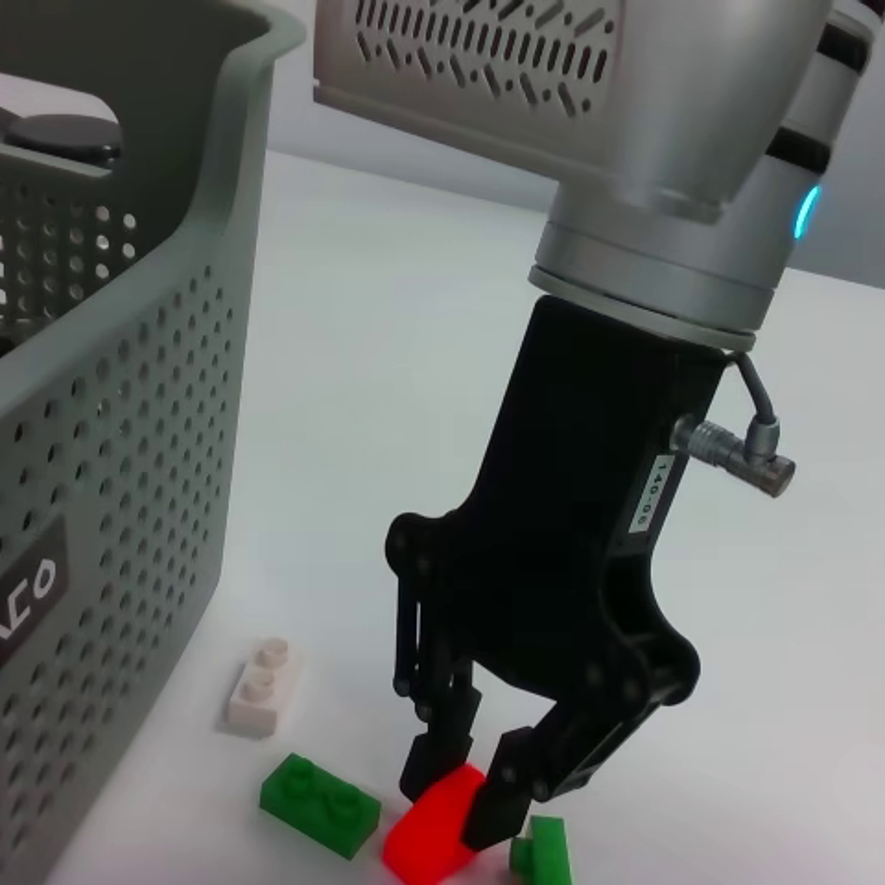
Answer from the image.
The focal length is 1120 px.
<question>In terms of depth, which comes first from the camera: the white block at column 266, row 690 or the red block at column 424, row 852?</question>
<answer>the red block</answer>
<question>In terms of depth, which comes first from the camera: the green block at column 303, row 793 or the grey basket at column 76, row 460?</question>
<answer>the grey basket</answer>
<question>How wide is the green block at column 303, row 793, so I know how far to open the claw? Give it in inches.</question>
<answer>0.7in</answer>
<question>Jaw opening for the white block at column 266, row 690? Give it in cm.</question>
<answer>1.7cm</answer>
